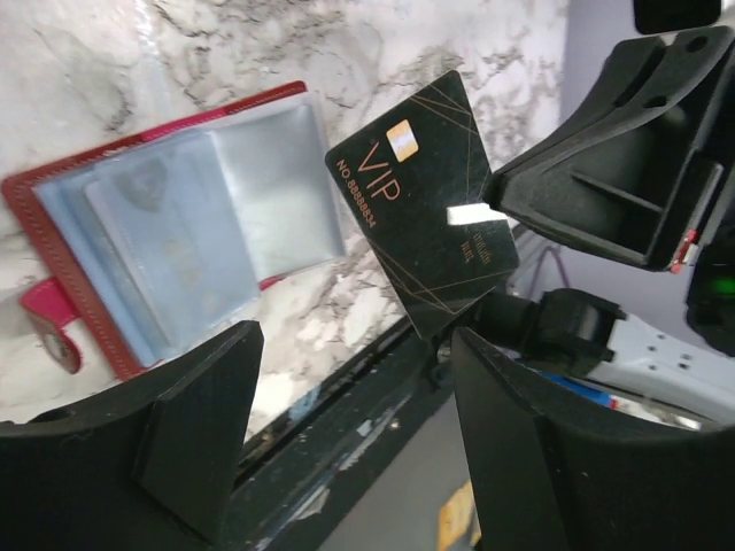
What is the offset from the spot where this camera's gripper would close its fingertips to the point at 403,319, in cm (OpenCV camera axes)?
(3.7, 1.7, 27.3)

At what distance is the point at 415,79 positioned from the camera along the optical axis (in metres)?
0.354

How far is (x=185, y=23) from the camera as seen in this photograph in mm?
205

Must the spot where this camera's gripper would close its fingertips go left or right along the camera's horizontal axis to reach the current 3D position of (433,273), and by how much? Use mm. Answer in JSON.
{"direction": "right", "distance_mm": 29}

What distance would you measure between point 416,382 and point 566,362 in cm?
15.2

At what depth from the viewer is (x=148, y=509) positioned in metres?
0.076

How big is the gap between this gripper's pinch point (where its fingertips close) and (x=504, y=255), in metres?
0.070

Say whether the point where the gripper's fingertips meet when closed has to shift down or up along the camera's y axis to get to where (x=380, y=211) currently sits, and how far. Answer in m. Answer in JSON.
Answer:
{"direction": "up", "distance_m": 0.041}

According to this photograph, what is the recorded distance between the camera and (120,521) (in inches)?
2.72

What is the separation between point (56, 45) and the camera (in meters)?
0.169

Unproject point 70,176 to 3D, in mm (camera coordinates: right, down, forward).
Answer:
(-118, -41, 175)

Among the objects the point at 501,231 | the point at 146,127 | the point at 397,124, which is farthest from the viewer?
the point at 146,127

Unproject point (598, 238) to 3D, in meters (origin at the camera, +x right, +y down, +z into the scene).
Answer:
(0.094, -0.018, 0.184)

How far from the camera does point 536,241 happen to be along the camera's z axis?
0.674 m

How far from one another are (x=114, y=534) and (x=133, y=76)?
7.39 inches

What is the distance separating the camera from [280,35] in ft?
0.809

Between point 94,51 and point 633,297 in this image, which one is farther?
point 633,297

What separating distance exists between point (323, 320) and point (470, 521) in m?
0.562

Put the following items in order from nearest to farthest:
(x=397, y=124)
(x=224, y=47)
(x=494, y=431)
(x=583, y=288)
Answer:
(x=494, y=431)
(x=397, y=124)
(x=224, y=47)
(x=583, y=288)

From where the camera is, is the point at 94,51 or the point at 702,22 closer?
the point at 94,51

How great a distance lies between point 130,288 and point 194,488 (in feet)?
0.435

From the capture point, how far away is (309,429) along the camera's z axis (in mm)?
346

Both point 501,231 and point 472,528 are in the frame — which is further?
point 472,528

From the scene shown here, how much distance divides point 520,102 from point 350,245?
1.091ft

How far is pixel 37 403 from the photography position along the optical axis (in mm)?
190

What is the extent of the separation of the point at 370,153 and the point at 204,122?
11.9 centimetres

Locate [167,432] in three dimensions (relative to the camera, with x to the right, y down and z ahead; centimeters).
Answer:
(-3.7, 2.8, 8.2)
